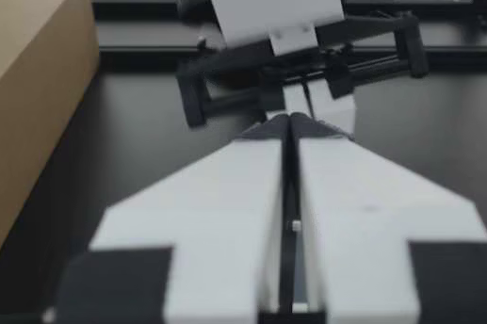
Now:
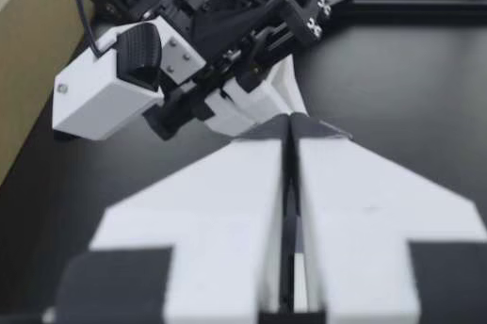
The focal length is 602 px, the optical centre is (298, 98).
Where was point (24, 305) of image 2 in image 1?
out of view
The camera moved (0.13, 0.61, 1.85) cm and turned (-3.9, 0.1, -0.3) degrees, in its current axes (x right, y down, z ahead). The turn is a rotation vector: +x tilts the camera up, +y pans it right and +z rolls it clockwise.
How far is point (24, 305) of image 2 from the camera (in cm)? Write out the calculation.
Match in image 1: out of view, so can't triangulate
Estimated depth ≈ 40.7 cm
